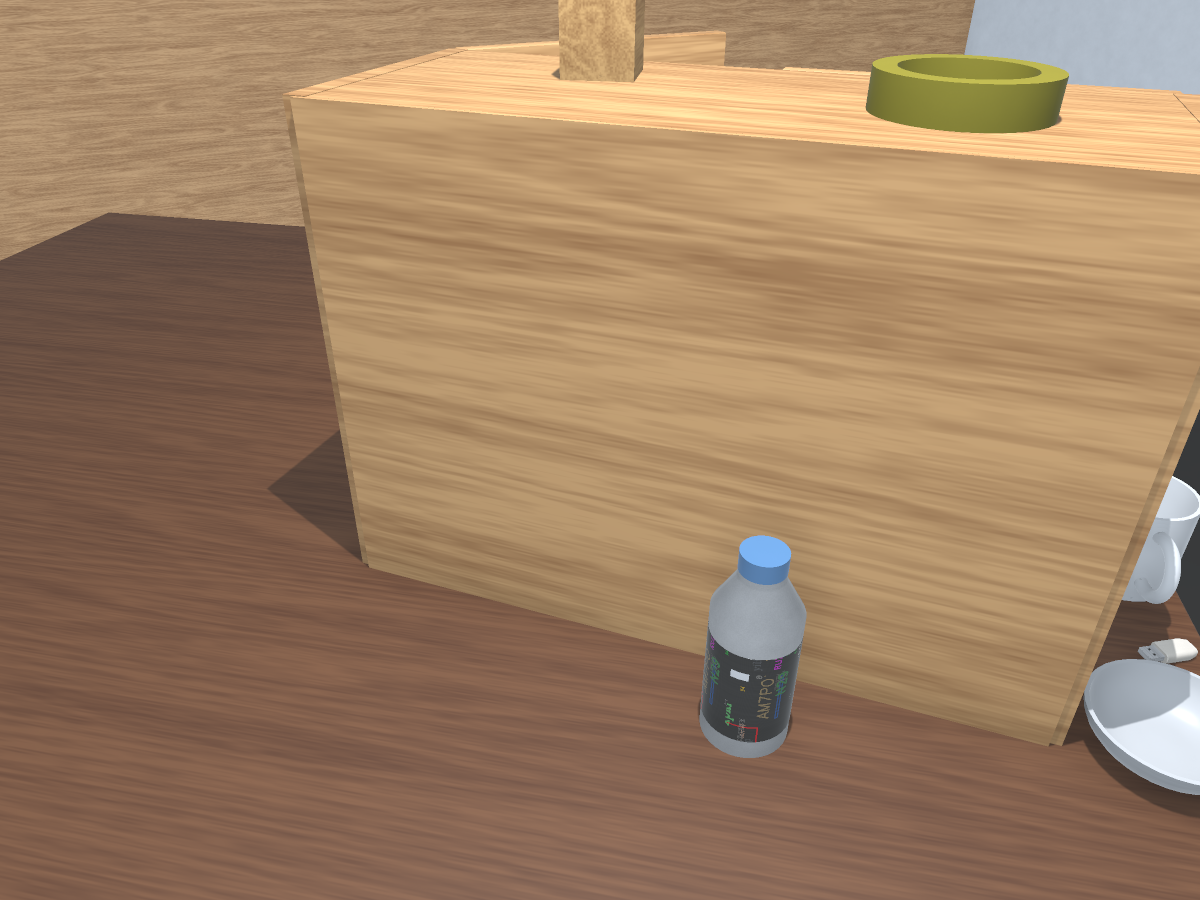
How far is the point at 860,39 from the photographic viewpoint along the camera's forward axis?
3.513 meters

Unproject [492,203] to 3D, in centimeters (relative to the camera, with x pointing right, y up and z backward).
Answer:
(-6.4, 14.6, -52.9)

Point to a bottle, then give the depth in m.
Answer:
(752, 652), 0.525 m

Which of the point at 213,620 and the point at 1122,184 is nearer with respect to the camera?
the point at 1122,184

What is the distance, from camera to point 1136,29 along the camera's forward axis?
308.4 cm

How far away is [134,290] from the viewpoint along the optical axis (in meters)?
1.246

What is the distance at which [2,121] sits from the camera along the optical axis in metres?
2.484

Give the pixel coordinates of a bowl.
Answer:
(1148, 720)

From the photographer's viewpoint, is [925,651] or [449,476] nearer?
[925,651]

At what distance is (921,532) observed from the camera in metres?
0.537

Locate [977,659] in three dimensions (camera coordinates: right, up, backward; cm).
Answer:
(24.0, -13.3, -56.8)

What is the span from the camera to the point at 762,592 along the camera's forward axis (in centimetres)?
51.9

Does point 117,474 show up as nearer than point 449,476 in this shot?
No

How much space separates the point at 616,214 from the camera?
1.657 ft

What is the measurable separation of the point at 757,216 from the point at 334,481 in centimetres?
51.8

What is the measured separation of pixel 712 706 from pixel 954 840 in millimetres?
158

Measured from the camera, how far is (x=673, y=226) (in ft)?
1.629

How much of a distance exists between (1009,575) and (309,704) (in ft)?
1.507

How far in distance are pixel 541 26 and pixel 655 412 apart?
279.4cm
